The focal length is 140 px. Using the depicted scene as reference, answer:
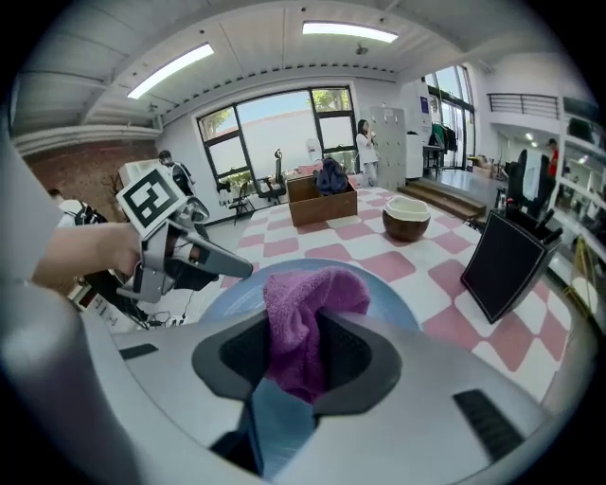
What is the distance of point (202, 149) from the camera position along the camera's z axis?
2.460 m

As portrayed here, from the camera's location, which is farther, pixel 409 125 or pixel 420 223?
pixel 409 125

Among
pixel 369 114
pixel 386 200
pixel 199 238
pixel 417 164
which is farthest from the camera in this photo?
pixel 417 164

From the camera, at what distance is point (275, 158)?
2.878m

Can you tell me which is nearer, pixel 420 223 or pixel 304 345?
pixel 304 345

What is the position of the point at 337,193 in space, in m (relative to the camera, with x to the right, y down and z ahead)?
(0.103, -0.126, 0.380)

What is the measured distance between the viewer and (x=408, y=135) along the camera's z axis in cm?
226.8

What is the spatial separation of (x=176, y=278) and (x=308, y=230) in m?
0.298

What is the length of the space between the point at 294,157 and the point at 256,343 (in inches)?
133.34

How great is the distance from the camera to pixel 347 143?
2.902 metres

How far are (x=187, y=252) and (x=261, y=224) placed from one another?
0.334 metres

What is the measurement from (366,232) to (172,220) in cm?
34.9

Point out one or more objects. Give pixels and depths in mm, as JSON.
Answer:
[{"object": "purple cloth", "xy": [301, 326], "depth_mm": 88}, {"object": "plate", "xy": [238, 293], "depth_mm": 191}]

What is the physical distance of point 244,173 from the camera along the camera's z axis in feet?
9.701

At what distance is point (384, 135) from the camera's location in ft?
7.503

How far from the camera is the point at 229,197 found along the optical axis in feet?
10.008

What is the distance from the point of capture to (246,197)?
3000 mm

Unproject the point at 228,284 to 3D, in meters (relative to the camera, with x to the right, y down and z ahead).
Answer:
(-0.137, 0.087, 0.249)
